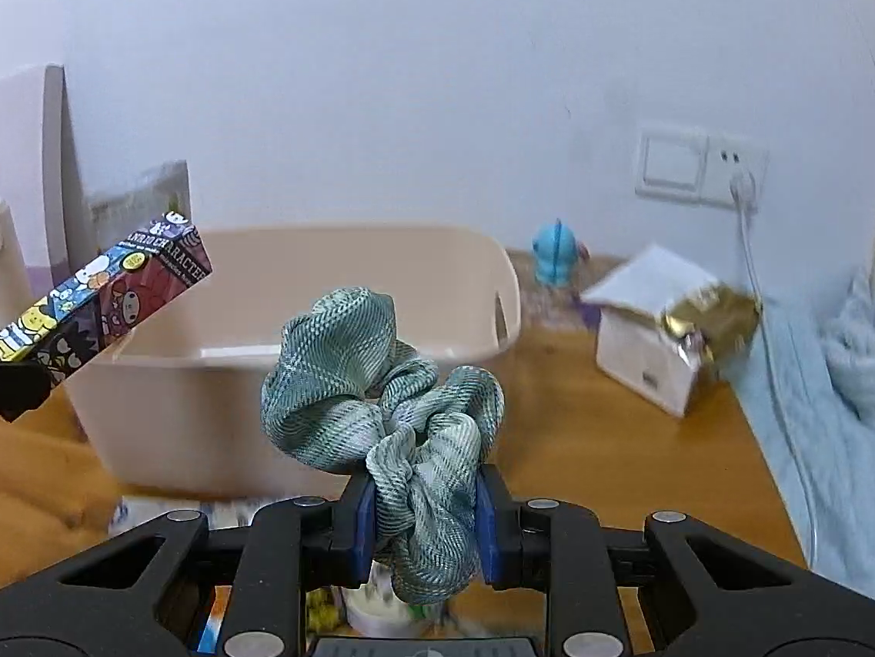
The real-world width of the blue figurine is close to 53 mm.
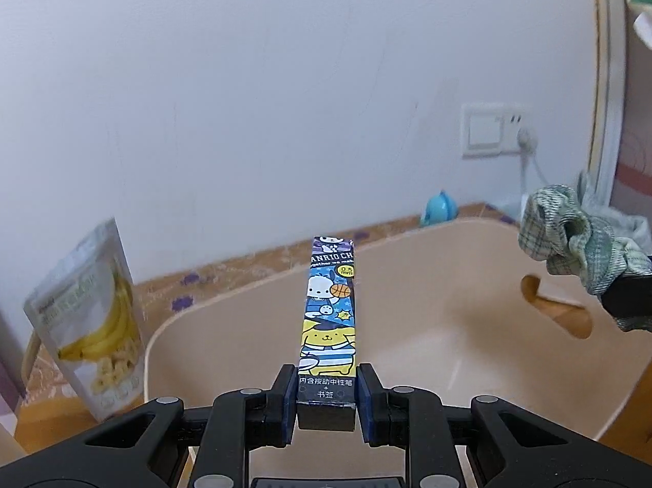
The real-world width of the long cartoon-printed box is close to 21 mm.
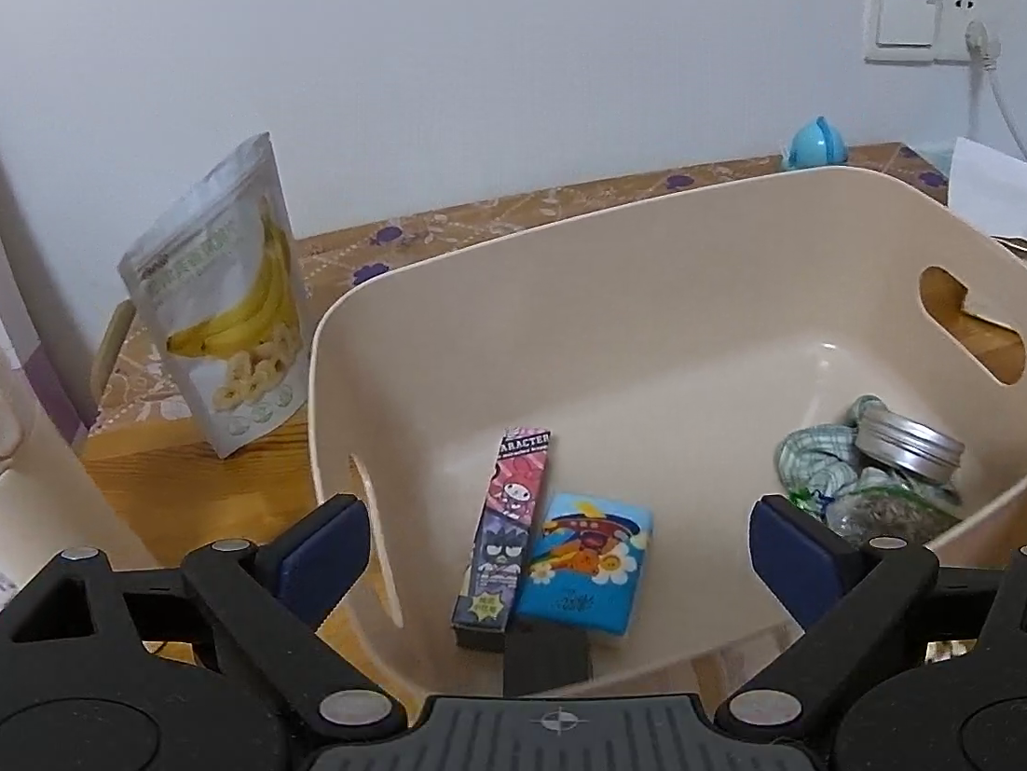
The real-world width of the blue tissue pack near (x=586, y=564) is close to 48 mm.
